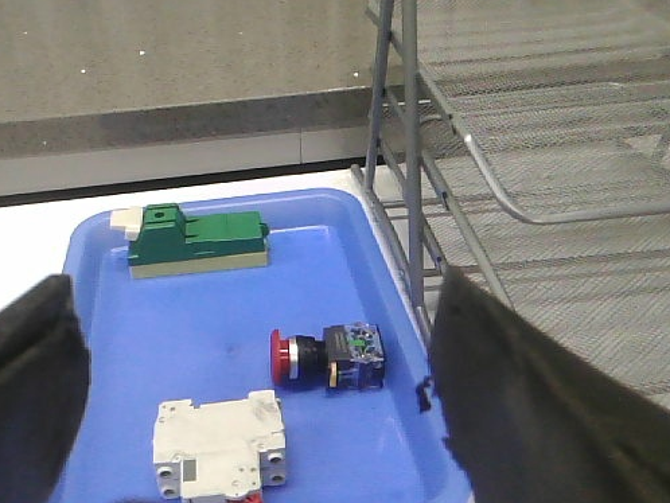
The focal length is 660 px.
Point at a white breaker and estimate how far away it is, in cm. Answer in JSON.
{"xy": [217, 451], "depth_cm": 37.8}
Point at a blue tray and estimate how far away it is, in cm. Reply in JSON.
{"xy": [180, 336], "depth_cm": 50.3}
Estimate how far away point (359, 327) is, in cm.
46.3
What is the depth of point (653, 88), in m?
0.489
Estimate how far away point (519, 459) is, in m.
0.085
